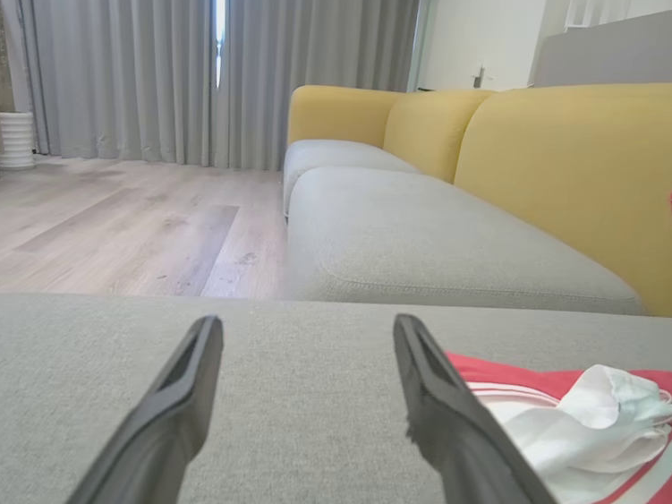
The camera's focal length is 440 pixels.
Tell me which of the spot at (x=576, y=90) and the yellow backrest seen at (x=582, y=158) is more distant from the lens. The spot at (x=576, y=90)
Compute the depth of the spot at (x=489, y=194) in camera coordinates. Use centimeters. 139.7 cm
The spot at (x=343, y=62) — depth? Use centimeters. 352.0 cm
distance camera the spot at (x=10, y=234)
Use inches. 63.7 in
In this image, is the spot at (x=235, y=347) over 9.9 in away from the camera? Yep
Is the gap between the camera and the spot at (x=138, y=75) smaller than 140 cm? Nope
